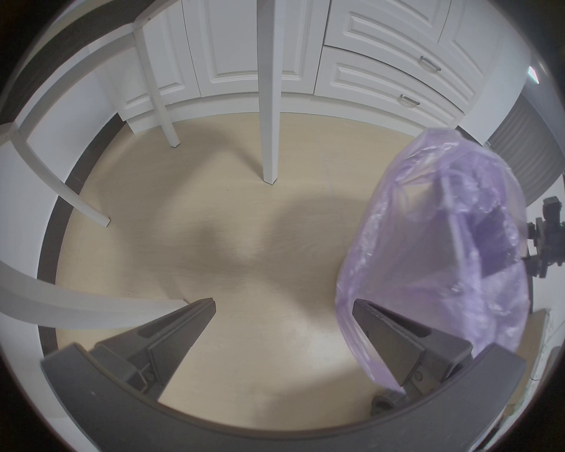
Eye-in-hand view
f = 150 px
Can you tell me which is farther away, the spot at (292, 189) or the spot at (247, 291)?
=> The spot at (292, 189)
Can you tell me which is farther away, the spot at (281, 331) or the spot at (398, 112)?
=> The spot at (398, 112)
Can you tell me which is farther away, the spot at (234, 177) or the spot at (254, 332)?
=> The spot at (234, 177)
